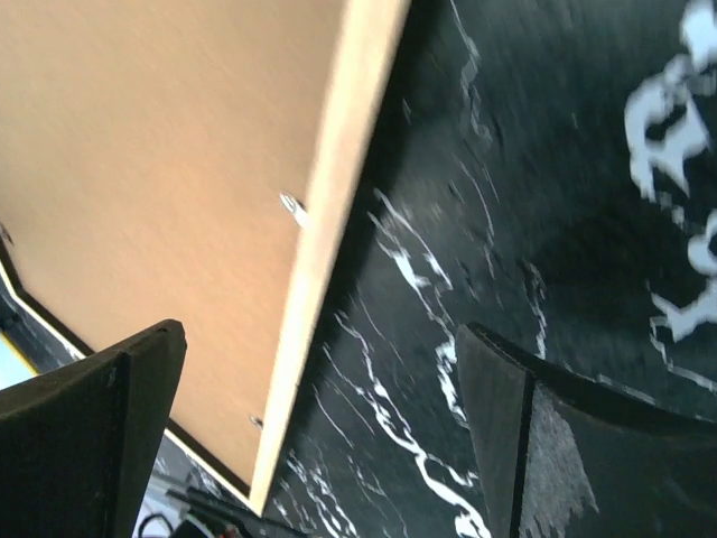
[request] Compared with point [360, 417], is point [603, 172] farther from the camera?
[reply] No
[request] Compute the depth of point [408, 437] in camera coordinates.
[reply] About 245 mm
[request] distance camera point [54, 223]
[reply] About 332 mm
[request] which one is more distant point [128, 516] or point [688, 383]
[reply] Point [688, 383]
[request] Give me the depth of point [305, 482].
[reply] About 355 mm
